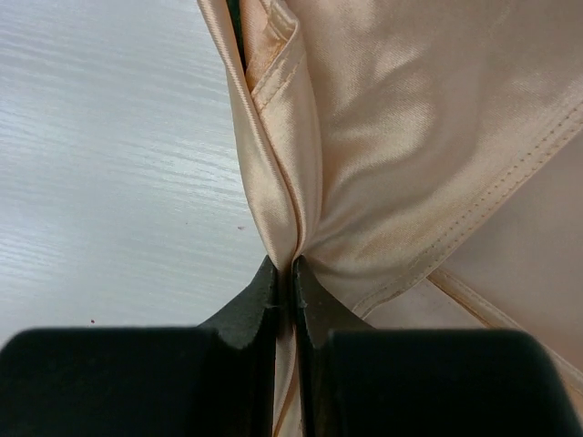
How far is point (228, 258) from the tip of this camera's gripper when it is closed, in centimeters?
3.0

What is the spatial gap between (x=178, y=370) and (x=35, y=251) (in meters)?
0.188

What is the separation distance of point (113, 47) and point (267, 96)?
0.231 ft

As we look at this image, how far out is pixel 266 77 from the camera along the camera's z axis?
0.445ft

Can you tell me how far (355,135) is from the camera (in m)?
0.143

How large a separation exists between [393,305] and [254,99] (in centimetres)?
10.6

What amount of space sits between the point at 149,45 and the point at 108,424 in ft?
0.496

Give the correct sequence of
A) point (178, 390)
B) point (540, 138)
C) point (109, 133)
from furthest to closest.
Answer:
point (109, 133) → point (540, 138) → point (178, 390)

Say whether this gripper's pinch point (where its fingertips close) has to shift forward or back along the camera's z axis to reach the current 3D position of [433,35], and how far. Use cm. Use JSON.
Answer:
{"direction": "back", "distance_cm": 2.0}

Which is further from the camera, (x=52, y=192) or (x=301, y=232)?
(x=52, y=192)

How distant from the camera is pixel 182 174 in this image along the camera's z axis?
0.157m

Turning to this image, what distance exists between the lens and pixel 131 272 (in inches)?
6.85

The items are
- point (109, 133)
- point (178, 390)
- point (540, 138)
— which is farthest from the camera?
point (109, 133)

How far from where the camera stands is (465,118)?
5.40 inches

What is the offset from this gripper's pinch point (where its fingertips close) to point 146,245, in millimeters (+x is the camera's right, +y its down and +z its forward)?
(-66, -8, 20)

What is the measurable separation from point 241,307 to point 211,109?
0.289ft

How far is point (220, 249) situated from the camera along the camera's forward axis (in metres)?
0.163

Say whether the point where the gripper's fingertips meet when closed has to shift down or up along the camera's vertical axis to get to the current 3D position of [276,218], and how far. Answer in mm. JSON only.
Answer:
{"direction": "up", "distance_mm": 21}

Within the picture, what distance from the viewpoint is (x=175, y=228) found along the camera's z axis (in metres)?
0.164

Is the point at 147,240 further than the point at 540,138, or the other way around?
the point at 147,240

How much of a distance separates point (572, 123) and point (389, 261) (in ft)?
0.276

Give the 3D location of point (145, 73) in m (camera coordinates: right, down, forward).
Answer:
(-0.060, -0.061, 0.148)

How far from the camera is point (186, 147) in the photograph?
15.3cm

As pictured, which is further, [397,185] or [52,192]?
[52,192]

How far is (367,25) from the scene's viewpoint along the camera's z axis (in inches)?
5.11

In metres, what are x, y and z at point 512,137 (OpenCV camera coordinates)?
(0.086, -0.032, 0.137)

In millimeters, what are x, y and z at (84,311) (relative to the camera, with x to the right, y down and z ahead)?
(-108, 48, 185)
